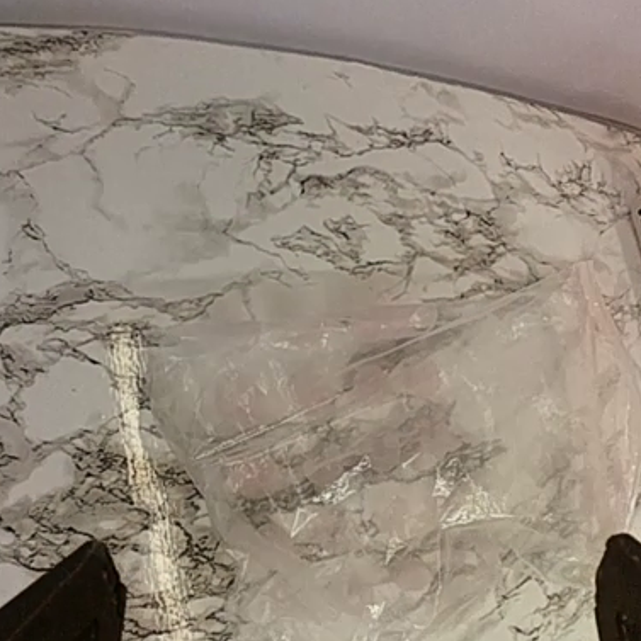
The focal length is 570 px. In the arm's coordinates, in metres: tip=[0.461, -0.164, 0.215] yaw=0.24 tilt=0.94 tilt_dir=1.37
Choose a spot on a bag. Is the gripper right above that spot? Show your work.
Bag: pixel (393, 490)
Where the gripper would land: (151, 524)
Gap right in the image ≈ 0.147 m
Gap up in the image ≈ 0.022 m
Image right, in the arm's axes = (cos(yaw), sin(yaw)) = (cos(0.24), sin(0.24)) = (0.971, 0.238)
Image up, in the arm's axes = (-sin(yaw), cos(yaw)) = (-0.238, 0.971)
Move = gap right × image right + gap up × image up = 0.147 × (0.971, 0.238) + 0.022 × (-0.238, 0.971) = (0.138, 0.056) m
New position = tip + move = (0.461, -0.164) + (0.138, 0.056) = (0.599, -0.108) m
Length of the move = √(0.138² + 0.056²) = 0.149 m
Lined up (within 0.02 m)? 0.149 ≥ 0.02, so no
